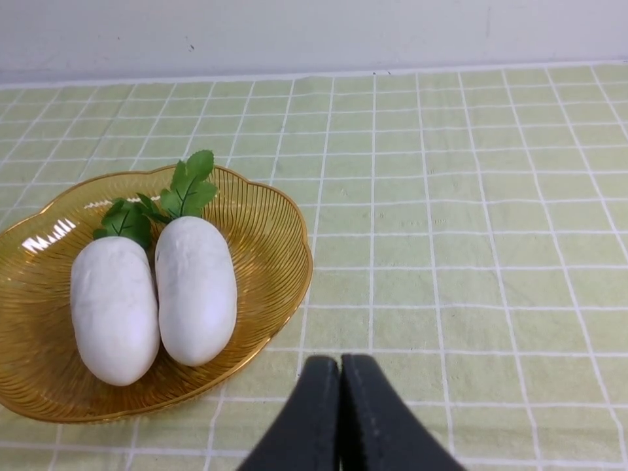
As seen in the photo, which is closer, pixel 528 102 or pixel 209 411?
pixel 209 411

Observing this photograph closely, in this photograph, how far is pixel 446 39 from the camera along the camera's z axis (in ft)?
2.233

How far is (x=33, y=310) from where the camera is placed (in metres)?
0.444

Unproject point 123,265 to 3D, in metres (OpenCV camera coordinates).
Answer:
(-0.132, 0.021, 0.414)

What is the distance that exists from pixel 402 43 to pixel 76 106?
387 millimetres

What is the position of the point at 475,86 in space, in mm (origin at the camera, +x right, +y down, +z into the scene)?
(177, -163, 654)

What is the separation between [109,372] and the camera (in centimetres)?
37.4

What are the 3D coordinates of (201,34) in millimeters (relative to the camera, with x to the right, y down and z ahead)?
(-132, -237, 707)

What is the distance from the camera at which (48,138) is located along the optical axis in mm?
654

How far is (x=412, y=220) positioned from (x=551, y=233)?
0.110 meters

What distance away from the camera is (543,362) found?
38.3 centimetres

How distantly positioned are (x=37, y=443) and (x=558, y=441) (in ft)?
1.035

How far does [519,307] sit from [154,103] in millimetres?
473

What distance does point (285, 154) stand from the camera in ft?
1.936

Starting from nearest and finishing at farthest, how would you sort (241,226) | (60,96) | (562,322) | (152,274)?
(562,322), (152,274), (241,226), (60,96)

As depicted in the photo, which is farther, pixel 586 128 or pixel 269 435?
pixel 586 128

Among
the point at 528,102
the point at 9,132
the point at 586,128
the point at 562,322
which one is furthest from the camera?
the point at 9,132

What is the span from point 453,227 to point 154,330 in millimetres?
250

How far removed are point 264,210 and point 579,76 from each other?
0.399 metres

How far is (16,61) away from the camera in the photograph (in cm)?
75.6

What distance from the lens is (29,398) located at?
0.369m

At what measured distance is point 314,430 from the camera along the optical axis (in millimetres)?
86

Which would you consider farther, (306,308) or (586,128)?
(586,128)
